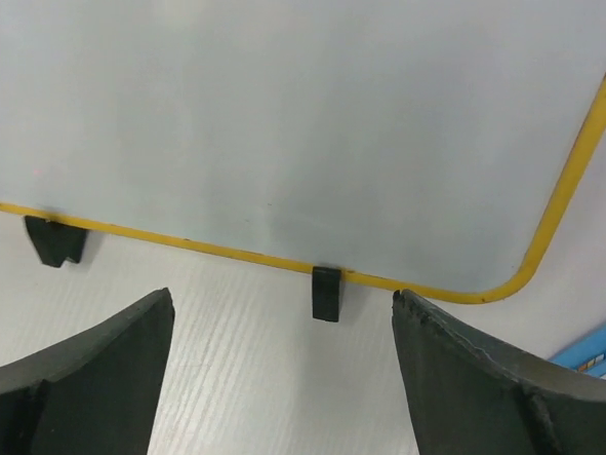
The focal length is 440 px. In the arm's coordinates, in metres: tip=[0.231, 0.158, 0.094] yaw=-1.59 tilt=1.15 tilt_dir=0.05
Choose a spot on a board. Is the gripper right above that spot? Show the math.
Board: at (362, 138)
Going straight down, the gripper lands at: (309, 322)
Offset right in the image ≈ 0.030 m
Offset up in the image ≈ 0.057 m
Image right, in the arm's axes = (cos(yaw), sin(yaw)) = (cos(-1.59), sin(-1.59)) = (-0.019, -1.000)
Image up, in the arm's axes = (-sin(yaw), cos(yaw)) = (1.000, -0.019)
Move = offset right · image right + offset up · image up = 0.030 · (-0.019, -1.000) + 0.057 · (1.000, -0.019) = (0.056, -0.031) m
Goal = tip + move = (0.231, 0.158) + (0.056, -0.031) = (0.287, 0.127) m
Distance to move = √(0.056² + (-0.031)²) = 0.064 m
Lined up (within 0.02 m)? 0.064 ≥ 0.02, so no
